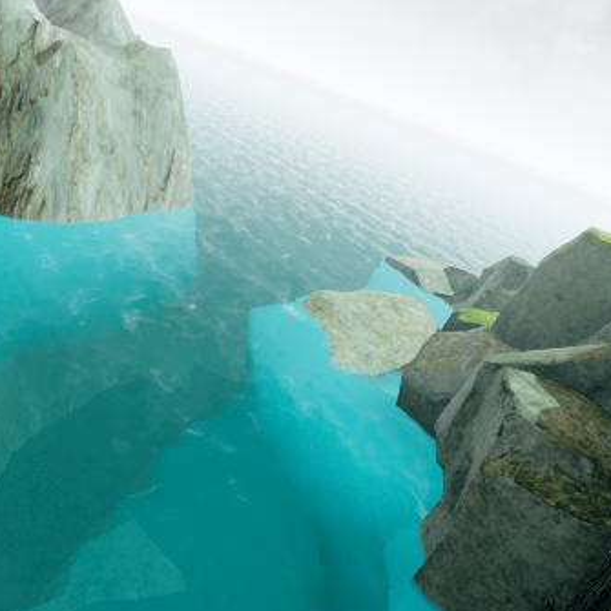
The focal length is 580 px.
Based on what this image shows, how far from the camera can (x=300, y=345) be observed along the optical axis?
20740 mm

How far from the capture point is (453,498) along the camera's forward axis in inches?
520

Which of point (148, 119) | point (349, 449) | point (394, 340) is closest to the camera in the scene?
point (349, 449)

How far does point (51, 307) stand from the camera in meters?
20.8

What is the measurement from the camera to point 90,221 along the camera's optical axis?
71.0 ft

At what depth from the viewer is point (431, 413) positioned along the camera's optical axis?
58.3 ft

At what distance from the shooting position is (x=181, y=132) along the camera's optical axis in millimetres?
26864

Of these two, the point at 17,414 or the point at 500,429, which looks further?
the point at 17,414

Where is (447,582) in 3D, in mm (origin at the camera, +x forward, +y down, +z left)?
(11721, 5138, -2549)

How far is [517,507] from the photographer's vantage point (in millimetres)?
10976

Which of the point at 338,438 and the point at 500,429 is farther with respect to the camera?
the point at 338,438

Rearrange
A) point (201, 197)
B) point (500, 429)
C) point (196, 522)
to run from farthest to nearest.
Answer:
point (201, 197) → point (196, 522) → point (500, 429)

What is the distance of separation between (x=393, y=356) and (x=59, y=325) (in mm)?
12438

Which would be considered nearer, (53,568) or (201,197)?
(53,568)

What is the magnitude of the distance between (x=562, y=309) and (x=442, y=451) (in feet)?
27.8

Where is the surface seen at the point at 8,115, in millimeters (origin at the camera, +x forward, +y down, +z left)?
(18261, -6456, 10100)

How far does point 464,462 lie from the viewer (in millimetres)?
13397

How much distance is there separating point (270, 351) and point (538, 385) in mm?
10135

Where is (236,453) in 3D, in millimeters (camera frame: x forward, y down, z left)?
(19476, 4843, 2397)

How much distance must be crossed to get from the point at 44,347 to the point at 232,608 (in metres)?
11.7

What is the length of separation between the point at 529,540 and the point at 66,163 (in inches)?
702

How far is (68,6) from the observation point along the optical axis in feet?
103

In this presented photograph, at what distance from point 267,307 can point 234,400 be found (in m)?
3.90
